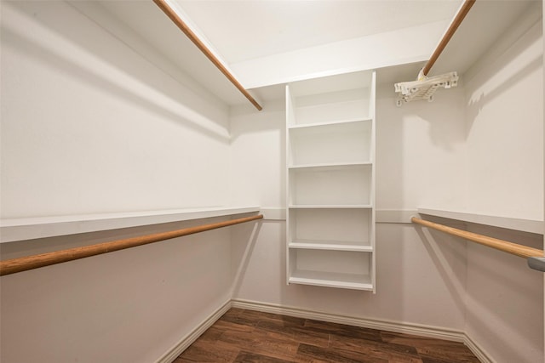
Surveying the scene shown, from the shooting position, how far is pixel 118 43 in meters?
1.03

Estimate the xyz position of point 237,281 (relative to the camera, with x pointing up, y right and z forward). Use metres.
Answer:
(-0.94, -0.33, 1.92)

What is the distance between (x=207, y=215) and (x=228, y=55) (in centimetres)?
153

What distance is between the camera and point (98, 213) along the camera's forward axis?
2.97 feet

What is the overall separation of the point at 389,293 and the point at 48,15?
95.2 inches

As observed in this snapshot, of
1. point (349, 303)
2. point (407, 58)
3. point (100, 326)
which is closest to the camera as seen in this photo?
point (100, 326)

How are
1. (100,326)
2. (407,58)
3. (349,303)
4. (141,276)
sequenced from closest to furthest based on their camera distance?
1. (100,326)
2. (141,276)
3. (407,58)
4. (349,303)

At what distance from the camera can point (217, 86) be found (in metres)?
1.63

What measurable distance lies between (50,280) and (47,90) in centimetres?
71

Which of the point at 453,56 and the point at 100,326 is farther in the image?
the point at 453,56

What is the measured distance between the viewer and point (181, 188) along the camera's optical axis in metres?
1.40

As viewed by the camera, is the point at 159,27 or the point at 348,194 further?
the point at 348,194

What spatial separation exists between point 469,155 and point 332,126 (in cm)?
95

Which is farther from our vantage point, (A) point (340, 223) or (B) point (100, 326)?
(A) point (340, 223)

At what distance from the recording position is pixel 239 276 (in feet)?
6.28

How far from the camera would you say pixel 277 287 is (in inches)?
71.0

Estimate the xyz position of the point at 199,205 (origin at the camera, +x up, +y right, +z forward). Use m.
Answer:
(-0.18, -0.56, 1.57)

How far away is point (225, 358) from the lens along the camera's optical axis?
4.21 feet

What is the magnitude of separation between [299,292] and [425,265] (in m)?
0.98

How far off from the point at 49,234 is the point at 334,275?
5.34ft

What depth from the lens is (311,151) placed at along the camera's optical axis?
5.79 feet

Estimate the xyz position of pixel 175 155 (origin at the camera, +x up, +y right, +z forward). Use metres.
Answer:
(0.17, -0.64, 1.36)

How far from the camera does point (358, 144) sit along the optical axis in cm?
167
